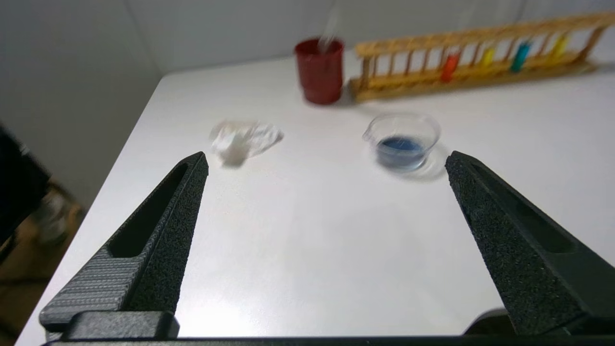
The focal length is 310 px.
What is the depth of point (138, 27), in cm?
63.5
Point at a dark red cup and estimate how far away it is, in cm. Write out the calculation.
Location: (319, 66)
Edge pixels: (298, 71), (342, 72)
Span in the image = sqrt((342 - 298)^2 + (72 - 71)^2) = 44 px
Actual span ≈ 7.1 cm
Distance = focal length * actual span / span in the image = 310 * 7.1 / 44 = 50.0 cm
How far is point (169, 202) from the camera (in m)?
0.092
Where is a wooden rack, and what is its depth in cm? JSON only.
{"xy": [378, 84], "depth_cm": 53.0}
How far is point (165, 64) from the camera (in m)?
0.694
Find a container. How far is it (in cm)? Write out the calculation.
Location: (402, 133)
Edge pixels: (363, 137), (435, 144)
Span in the image = sqrt((435 - 363)^2 + (144 - 137)^2) = 72 px
Actual span ≈ 10.0 cm
Distance = focal length * actual span / span in the image = 310 * 10.0 / 72 = 43.1 cm
